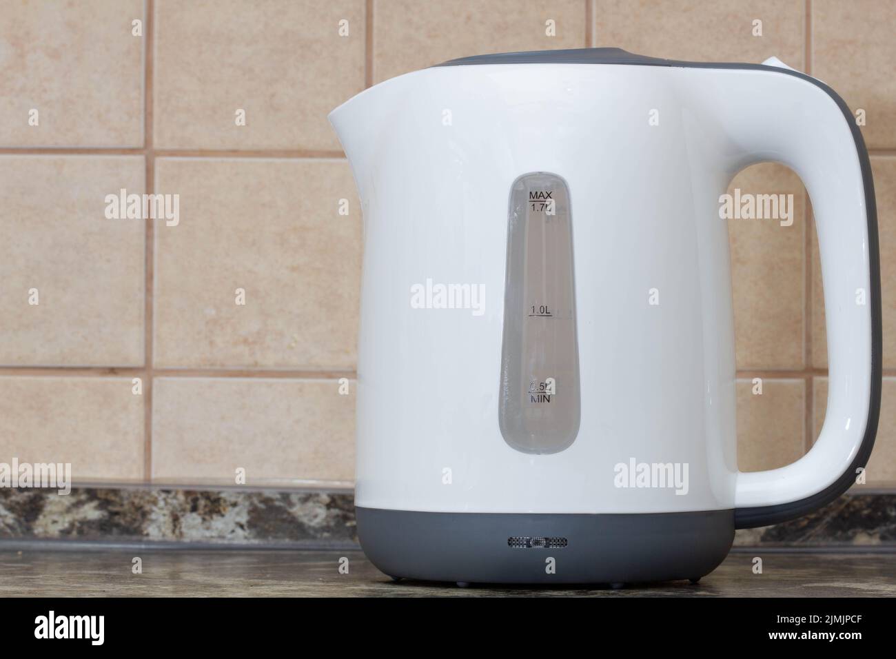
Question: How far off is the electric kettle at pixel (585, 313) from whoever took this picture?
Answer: Around 60.2 centimeters.

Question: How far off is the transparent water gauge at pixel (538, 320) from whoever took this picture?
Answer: Around 60.6 centimeters.

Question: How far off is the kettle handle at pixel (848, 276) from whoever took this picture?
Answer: Around 62.4 centimeters.

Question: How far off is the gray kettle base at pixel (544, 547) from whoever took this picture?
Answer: Around 59.0 centimeters.

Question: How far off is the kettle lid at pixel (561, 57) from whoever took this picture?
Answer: Around 62.3 centimeters.

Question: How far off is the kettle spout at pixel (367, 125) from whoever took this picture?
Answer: Around 65.1 centimeters.

